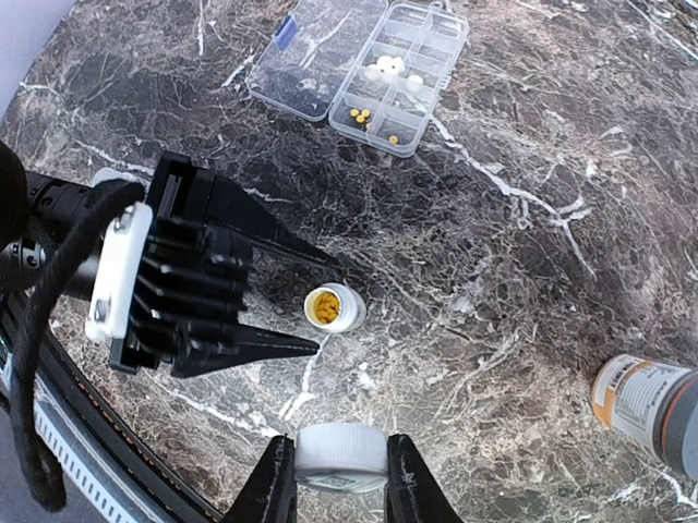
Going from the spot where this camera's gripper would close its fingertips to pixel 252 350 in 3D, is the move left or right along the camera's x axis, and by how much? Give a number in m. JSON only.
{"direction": "left", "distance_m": 0.041}

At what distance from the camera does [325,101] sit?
0.877 feet

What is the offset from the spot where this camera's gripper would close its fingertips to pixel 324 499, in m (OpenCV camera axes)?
(-0.011, 0.120, 0.141)

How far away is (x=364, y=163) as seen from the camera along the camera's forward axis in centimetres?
25.6

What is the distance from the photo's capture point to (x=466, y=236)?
236 millimetres

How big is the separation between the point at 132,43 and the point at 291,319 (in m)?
0.361

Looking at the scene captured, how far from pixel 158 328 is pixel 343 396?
0.176 metres

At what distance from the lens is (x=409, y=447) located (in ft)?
0.273

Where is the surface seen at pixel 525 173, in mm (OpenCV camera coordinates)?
(128, -61, 231)

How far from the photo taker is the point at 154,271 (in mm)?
89

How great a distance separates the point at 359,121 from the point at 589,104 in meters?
0.180

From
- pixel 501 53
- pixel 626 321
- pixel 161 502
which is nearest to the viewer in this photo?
pixel 626 321

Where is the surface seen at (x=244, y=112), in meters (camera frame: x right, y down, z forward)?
(-0.077, -0.122, 0.282)

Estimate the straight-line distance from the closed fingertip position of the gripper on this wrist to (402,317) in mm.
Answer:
152

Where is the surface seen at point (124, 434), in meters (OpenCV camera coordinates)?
(-0.194, 0.156, 0.277)

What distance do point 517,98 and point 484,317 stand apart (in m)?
0.161

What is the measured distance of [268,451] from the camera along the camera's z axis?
0.082 meters

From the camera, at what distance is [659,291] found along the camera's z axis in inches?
7.85

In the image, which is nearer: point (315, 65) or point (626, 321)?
point (626, 321)

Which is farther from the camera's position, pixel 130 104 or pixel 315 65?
pixel 130 104

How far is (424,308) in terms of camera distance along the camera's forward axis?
0.776 ft

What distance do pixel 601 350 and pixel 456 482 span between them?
134 millimetres

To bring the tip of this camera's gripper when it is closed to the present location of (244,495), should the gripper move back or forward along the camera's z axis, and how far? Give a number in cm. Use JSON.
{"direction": "back", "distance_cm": 2.9}

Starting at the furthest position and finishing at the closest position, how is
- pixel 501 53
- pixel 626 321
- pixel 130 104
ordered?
pixel 130 104 → pixel 501 53 → pixel 626 321

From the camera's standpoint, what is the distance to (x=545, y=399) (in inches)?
8.33

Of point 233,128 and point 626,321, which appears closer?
point 626,321

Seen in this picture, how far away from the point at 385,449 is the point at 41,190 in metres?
0.177
